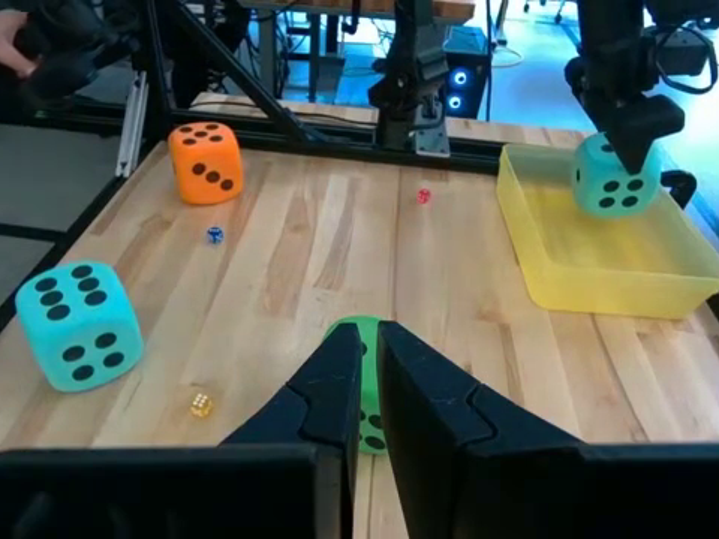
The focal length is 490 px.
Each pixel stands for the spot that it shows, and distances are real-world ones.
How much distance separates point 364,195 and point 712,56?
0.392m

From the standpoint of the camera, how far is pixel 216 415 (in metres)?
0.402

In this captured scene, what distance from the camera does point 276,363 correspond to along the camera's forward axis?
0.449m

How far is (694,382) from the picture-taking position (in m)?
0.478

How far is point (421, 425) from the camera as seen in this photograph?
77mm

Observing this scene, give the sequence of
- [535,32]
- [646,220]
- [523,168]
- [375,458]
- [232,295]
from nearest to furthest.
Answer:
[375,458] < [232,295] < [646,220] < [523,168] < [535,32]

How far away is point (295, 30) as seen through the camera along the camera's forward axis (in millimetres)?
2990

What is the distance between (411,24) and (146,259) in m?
0.437

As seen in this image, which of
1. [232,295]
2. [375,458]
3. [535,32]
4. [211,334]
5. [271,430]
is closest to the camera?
[271,430]

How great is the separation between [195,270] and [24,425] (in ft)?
0.714

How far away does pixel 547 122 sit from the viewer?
2819 millimetres

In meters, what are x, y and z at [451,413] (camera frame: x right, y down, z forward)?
(0.013, 0.020, 0.068)

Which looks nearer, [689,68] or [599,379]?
[599,379]

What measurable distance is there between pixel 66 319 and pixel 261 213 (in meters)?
0.297

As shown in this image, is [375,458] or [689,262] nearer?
[375,458]

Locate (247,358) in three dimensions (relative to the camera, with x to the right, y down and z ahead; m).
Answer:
(-0.104, 0.083, 0.449)

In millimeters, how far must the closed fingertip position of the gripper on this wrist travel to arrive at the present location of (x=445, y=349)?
384

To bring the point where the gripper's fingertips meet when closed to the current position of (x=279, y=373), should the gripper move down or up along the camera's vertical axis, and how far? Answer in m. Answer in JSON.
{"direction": "down", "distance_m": 0.077}

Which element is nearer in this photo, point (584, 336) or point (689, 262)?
point (584, 336)

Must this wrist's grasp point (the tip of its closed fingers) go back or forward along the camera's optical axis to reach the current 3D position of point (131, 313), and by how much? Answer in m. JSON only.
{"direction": "forward", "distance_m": 0.285}

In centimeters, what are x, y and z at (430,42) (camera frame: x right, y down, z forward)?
(9.2, -29.5, 63.8)

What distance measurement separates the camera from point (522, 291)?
552 mm

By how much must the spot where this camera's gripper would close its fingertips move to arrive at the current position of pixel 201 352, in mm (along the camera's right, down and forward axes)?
(-152, 60, 340)

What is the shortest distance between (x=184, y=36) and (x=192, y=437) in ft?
1.784

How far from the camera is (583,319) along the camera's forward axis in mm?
528

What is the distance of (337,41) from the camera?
281.4 cm

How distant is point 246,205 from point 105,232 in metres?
0.173
